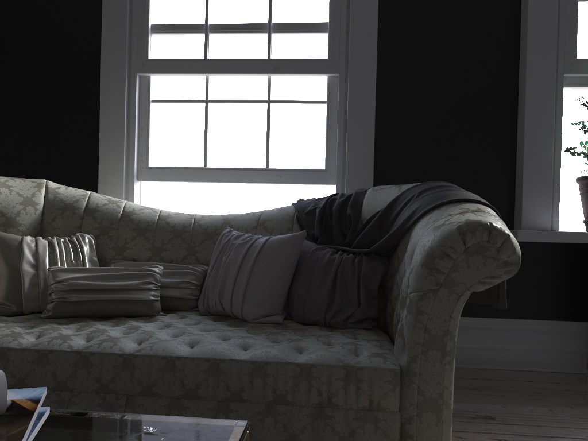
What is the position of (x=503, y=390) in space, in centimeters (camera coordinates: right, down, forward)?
(119, 91, 289)

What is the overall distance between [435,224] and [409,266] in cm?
22

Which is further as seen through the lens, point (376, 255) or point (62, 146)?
point (62, 146)

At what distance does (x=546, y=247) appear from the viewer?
3.33 metres

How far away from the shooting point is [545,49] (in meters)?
3.18

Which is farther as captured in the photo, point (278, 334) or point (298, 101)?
point (298, 101)

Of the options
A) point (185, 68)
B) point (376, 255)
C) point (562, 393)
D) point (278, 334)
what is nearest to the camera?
point (278, 334)

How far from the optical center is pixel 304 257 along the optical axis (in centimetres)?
249

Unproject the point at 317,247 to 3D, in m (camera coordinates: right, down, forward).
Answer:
(0.12, 0.08, 2.50)

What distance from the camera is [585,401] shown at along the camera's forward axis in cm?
274

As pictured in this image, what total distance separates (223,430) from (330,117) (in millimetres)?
2780

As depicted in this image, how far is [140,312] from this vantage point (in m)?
2.40

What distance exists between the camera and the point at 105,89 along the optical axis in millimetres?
3429

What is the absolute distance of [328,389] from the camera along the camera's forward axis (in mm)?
1797

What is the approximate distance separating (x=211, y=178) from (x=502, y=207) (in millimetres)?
1947

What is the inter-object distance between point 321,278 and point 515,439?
3.60ft

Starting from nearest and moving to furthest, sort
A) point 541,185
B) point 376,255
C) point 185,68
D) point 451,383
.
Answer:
1. point 451,383
2. point 376,255
3. point 541,185
4. point 185,68

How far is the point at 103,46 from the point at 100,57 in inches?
6.5

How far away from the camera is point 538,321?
333 centimetres

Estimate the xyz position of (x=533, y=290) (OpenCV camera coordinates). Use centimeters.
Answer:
(157, 39, 334)

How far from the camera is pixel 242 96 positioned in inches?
136

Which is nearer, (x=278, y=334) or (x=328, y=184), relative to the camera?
(x=278, y=334)

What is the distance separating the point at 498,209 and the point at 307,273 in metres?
1.62
